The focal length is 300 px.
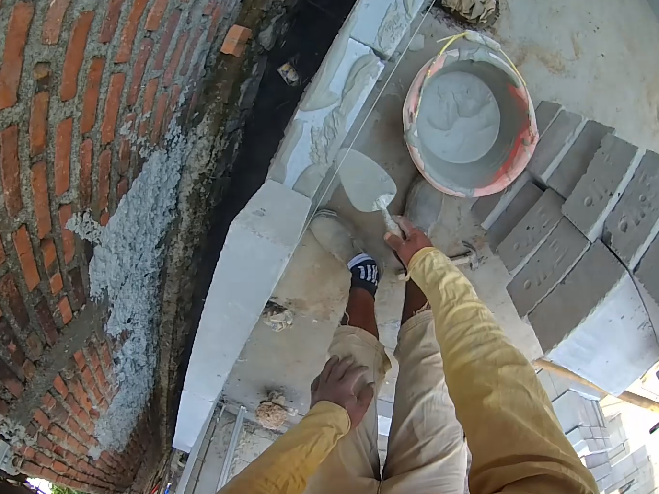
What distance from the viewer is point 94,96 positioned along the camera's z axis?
376mm

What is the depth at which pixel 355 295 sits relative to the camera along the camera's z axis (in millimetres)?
729

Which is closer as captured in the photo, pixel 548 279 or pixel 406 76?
pixel 548 279

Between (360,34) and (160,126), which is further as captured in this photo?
(160,126)

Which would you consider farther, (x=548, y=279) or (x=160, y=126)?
(x=160, y=126)

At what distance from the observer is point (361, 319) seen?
2.187 ft

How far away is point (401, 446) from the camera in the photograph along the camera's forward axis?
43.2cm

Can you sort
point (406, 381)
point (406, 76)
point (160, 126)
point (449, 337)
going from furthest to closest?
point (160, 126)
point (406, 76)
point (406, 381)
point (449, 337)

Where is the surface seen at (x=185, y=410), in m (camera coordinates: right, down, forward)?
(-0.464, 0.539, 0.775)

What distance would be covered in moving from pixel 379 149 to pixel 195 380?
75.3 cm

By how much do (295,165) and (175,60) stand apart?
0.458 m

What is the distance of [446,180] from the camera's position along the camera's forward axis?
1.825 ft

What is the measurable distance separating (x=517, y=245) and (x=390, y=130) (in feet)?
1.314

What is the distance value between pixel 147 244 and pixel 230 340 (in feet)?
2.095

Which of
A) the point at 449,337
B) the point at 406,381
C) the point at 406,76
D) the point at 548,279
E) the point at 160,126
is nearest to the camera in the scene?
the point at 449,337

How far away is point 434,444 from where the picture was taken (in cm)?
41.1

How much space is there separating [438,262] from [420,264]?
34 mm

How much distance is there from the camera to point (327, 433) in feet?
1.353

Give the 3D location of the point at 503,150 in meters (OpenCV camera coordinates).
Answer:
(0.383, -0.212, 0.539)

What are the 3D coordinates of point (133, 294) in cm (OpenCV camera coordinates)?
(-76.8, 18.2, 96.0)

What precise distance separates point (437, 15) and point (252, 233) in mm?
692

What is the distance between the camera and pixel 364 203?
1.958 feet

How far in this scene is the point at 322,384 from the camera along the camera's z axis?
50.8cm
